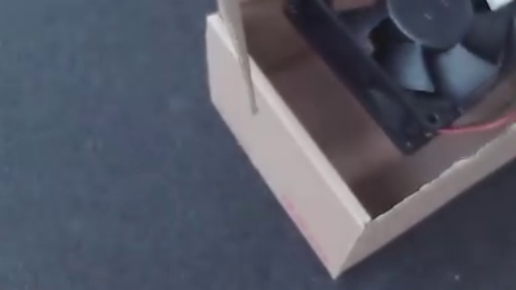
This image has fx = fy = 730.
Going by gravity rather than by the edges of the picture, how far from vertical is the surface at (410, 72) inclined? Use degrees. 47
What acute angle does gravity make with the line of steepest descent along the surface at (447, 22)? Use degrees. 78
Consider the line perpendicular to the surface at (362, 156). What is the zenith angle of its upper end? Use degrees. 1
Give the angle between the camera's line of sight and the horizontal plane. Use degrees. 65
